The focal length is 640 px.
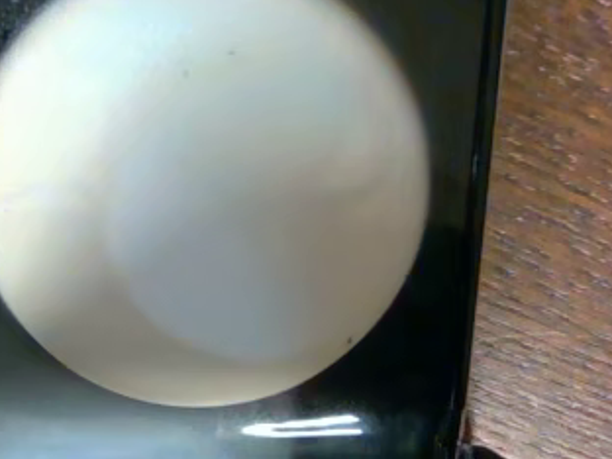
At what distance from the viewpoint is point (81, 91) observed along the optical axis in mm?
80

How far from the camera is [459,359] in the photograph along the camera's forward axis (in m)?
0.10

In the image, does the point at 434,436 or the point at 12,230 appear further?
the point at 434,436

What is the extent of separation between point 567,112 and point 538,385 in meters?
0.04

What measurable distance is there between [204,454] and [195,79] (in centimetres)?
5.7

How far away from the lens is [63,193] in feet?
0.27

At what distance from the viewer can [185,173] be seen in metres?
0.09

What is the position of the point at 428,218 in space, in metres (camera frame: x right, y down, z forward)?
(0.017, -0.001, 0.095)

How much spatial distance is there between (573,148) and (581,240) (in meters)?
0.01

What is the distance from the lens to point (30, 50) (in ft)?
0.26

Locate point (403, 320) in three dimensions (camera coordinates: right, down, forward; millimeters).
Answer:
(14, 14, 98)

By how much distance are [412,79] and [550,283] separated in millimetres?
38

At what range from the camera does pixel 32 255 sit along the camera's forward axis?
0.09m

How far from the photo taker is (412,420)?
103 millimetres

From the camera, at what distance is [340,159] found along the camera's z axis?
8.9cm

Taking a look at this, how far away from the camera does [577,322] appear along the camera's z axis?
10.4cm

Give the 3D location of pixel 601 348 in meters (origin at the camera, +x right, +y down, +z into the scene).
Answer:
(0.044, 0.018, 0.105)

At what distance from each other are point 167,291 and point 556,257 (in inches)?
2.25
